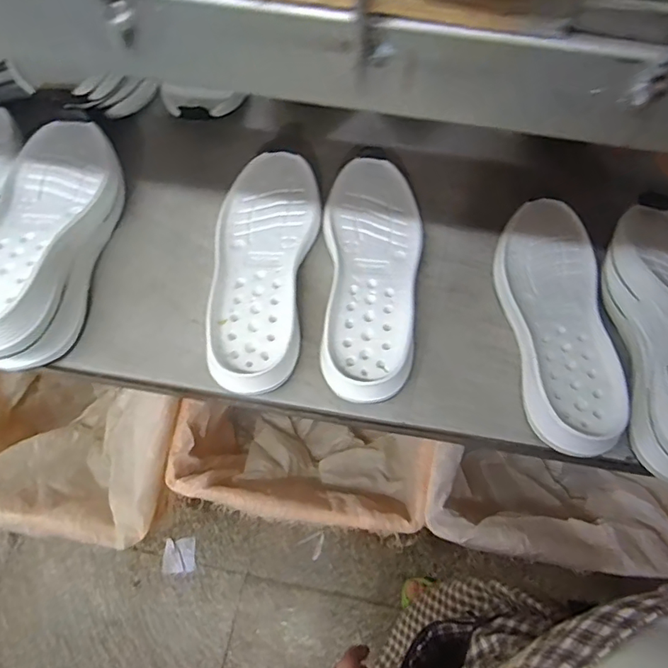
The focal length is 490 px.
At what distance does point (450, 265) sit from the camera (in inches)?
21.28

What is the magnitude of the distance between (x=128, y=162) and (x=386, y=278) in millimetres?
334

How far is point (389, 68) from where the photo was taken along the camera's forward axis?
133 millimetres

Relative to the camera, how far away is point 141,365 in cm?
48.9

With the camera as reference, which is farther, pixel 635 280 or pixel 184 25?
pixel 635 280

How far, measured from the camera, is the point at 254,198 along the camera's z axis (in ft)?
1.83

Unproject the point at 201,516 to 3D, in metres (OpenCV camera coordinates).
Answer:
(-0.359, 0.496, 1.339)

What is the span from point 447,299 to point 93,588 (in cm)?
128.0

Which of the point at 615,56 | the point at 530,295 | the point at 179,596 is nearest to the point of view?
the point at 615,56

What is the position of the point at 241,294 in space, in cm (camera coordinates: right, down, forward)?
(-9.3, -4.0, 49.6)

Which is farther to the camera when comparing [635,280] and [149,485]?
[149,485]

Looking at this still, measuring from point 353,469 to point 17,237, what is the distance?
775mm

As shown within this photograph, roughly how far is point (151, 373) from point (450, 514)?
1.919ft

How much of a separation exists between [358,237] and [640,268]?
0.904 feet

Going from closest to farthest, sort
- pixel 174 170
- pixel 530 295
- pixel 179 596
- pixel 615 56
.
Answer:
1. pixel 615 56
2. pixel 530 295
3. pixel 174 170
4. pixel 179 596

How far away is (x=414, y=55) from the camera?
12.9 cm

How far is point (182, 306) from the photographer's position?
1.722 feet

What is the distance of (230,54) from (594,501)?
108.4cm

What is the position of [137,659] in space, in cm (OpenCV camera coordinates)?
(-48.4, 80.6, 121.6)

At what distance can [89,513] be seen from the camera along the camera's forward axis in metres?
0.91

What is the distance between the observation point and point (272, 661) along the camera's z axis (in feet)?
4.00

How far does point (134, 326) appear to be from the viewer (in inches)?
20.21

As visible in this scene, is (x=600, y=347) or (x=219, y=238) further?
(x=219, y=238)
